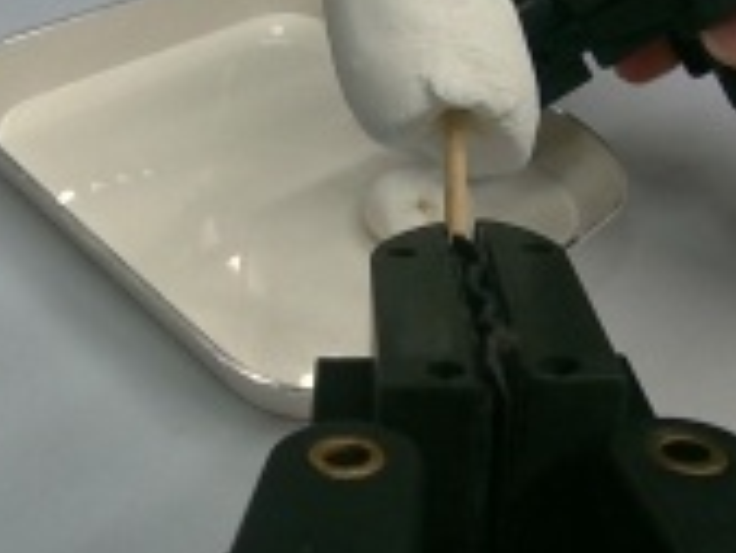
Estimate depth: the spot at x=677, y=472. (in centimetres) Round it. 7 centimetres.
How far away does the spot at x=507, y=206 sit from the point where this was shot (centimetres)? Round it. 29 centimetres.
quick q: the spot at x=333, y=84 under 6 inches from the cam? No.
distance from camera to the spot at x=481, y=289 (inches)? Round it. 4 inches.
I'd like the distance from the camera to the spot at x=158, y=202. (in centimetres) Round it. 26 centimetres.
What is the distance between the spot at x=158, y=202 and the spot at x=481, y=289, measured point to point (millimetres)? 179 millimetres.
